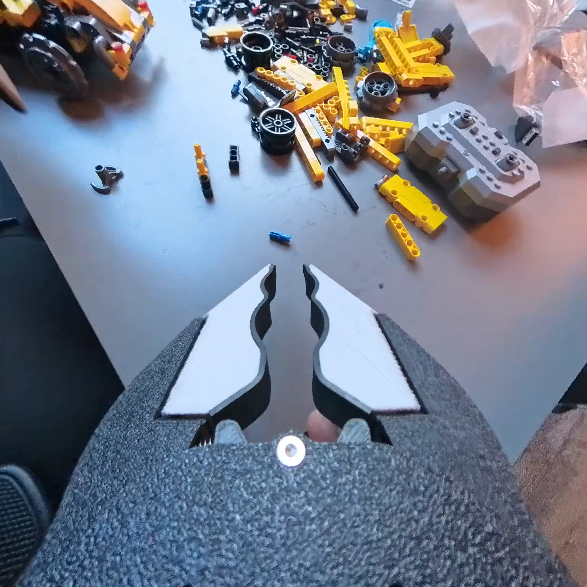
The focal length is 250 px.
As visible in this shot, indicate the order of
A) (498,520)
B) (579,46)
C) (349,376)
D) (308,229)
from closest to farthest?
(498,520), (349,376), (308,229), (579,46)

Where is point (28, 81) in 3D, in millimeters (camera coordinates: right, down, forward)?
(-227, -182, 211)

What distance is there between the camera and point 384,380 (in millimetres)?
71

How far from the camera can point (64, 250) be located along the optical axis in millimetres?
165

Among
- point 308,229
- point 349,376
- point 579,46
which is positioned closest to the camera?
point 349,376

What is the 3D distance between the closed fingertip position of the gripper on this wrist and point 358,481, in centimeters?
11.8

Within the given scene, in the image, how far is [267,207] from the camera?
195 mm

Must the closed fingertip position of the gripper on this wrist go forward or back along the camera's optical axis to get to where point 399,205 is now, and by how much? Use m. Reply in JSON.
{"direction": "forward", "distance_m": 0.051}

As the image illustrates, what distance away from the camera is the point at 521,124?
9.91 inches

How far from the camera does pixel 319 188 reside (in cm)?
20.7

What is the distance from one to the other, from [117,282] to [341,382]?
162 mm

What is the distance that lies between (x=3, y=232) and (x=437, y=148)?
1.387ft

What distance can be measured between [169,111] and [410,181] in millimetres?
223

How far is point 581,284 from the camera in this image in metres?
0.202

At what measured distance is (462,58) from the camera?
0.977 ft

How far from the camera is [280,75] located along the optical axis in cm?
23.2

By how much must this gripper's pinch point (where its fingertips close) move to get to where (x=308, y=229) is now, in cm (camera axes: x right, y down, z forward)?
(1.2, -3.6, 4.0)

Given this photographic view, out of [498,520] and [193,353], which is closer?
[498,520]

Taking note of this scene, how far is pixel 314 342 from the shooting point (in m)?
0.163

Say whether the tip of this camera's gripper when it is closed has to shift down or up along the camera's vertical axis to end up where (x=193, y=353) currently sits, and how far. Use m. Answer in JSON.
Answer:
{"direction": "down", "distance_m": 0.033}

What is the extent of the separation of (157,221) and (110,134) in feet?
0.313

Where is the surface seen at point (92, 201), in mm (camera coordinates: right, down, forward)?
(-147, -67, 180)

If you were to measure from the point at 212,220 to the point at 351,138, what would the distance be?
5.78 inches

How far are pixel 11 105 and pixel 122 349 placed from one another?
16.0 cm

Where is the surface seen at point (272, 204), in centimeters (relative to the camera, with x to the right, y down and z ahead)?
(-1.7, -7.2, 19.7)

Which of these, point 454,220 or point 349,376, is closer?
point 349,376

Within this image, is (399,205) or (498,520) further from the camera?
(399,205)
